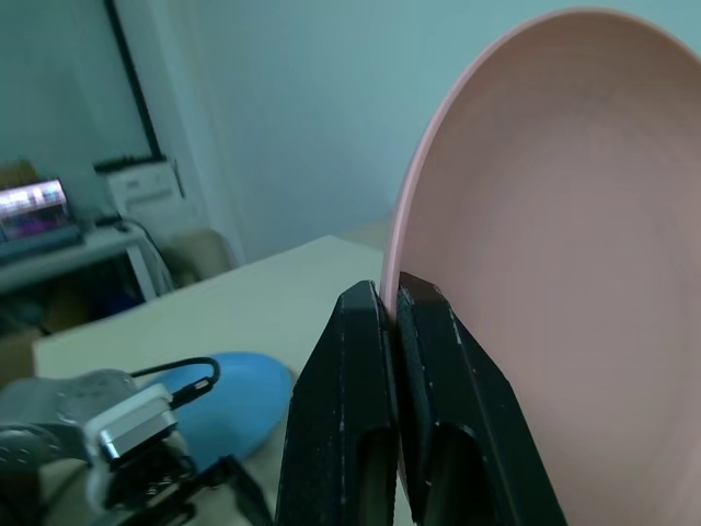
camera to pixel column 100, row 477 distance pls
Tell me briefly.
Pixel column 100, row 477 lies at roughly 26 centimeters from the camera.
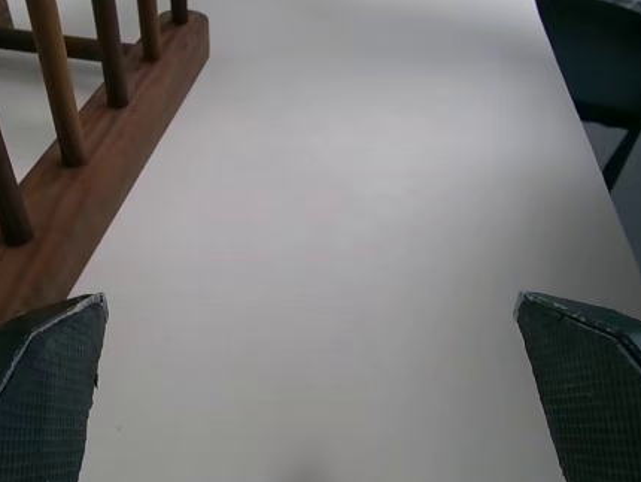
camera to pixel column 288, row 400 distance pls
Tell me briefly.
Pixel column 288, row 400 lies at roughly 15 centimeters from the camera.
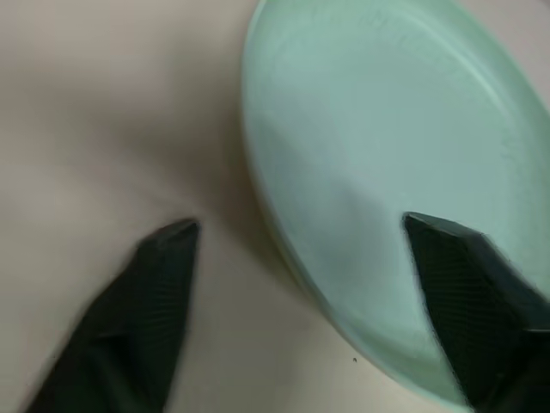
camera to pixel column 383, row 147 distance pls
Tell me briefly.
Pixel column 383, row 147 lies at roughly 14 centimeters from the camera.
